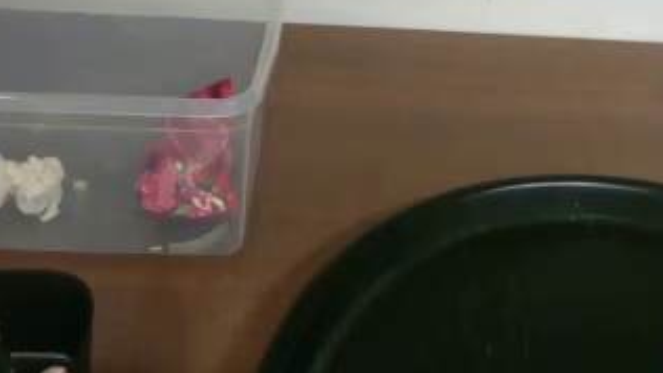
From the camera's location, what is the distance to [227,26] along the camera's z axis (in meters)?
0.453

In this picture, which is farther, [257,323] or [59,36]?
[59,36]

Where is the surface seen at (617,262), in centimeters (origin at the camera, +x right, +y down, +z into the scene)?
(15.4, 4.1, 36.8)

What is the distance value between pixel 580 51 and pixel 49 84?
440 mm

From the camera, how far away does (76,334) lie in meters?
0.294

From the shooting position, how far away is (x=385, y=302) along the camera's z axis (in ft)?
1.104

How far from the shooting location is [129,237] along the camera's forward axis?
35.0 centimetres

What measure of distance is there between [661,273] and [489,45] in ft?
0.964

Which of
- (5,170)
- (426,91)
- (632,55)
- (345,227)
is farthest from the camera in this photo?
(632,55)

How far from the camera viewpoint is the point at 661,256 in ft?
1.224

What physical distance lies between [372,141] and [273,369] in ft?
0.685

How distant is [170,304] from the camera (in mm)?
334

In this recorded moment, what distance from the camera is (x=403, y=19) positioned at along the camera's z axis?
2.010 ft

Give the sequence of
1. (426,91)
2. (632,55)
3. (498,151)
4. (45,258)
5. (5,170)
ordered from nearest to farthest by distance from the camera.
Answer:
(5,170) < (45,258) < (498,151) < (426,91) < (632,55)

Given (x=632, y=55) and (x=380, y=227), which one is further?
(x=632, y=55)

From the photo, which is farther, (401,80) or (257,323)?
(401,80)

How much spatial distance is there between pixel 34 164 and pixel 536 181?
26.6 centimetres

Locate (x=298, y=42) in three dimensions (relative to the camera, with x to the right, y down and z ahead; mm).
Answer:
(-28, -125, 582)

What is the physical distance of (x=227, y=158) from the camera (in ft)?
1.032

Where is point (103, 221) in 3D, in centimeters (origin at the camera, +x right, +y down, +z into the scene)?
(-11.2, 1.6, 34.1)

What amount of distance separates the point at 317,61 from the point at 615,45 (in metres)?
0.281

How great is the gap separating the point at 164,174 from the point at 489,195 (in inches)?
7.00

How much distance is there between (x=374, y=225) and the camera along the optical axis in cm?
39.0
